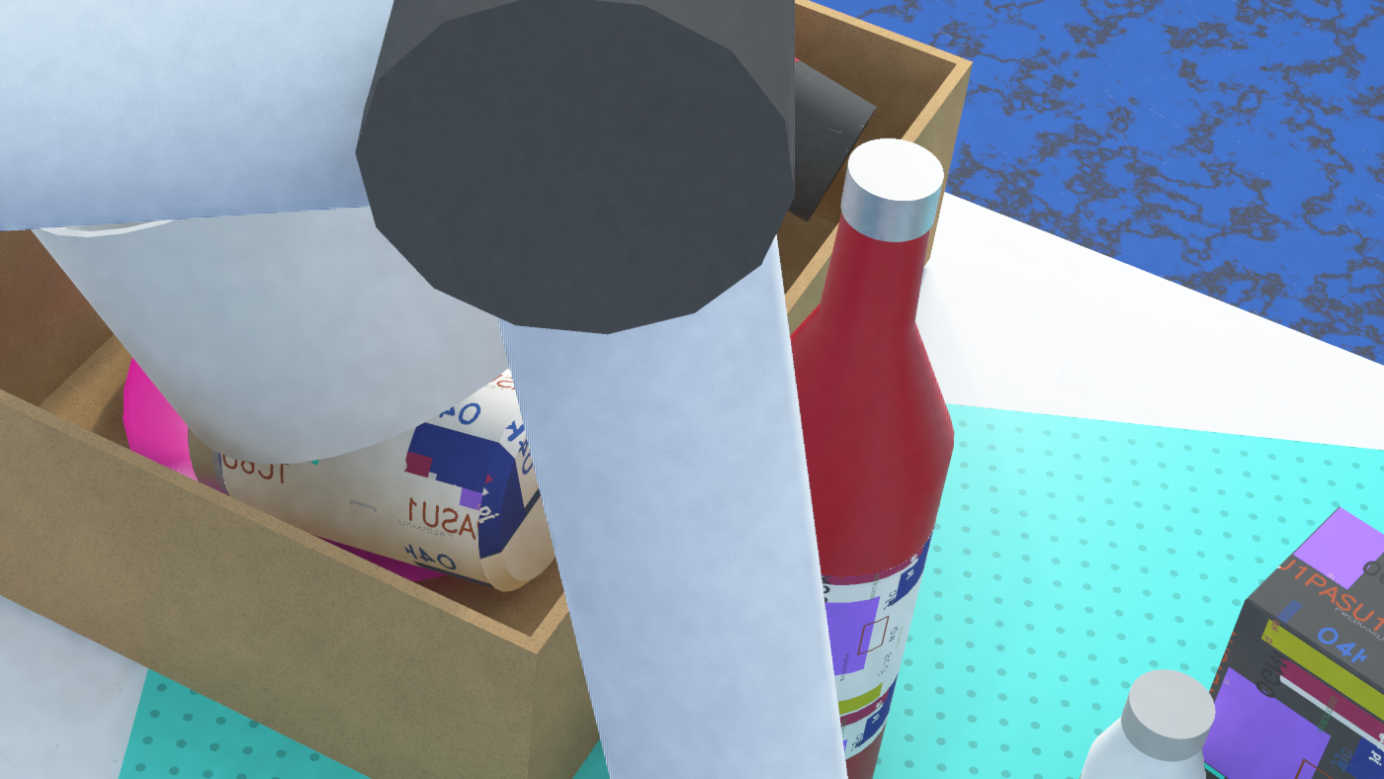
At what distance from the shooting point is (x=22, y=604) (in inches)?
38.89

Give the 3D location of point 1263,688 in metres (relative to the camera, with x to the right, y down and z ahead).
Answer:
(0.201, 0.105, 0.858)

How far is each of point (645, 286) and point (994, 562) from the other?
0.612m

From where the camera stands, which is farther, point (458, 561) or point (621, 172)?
point (458, 561)

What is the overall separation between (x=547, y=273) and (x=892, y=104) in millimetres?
691

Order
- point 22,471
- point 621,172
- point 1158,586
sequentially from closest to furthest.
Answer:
point 621,172, point 22,471, point 1158,586

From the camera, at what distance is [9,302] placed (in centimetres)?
100.8

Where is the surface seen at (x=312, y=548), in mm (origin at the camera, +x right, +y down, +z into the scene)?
(-135, 56, 867)

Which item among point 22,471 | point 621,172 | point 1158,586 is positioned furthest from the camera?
point 1158,586

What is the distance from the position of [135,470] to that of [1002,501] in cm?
39.1

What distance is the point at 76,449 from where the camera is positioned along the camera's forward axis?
0.898m

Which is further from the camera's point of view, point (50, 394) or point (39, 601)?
point (50, 394)

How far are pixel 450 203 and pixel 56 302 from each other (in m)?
0.632

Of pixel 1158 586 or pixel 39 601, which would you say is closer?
pixel 39 601

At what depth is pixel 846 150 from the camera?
1.063m

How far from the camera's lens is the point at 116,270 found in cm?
84.4

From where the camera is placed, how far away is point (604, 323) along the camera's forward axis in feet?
1.554

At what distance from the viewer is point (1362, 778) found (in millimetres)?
846

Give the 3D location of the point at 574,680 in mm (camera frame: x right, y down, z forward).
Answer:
(-43, 107, 901)

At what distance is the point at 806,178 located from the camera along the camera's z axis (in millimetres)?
1067

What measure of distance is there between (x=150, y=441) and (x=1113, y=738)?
42.8cm

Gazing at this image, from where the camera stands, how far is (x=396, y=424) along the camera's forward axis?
87.7cm

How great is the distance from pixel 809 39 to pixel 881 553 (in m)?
0.371
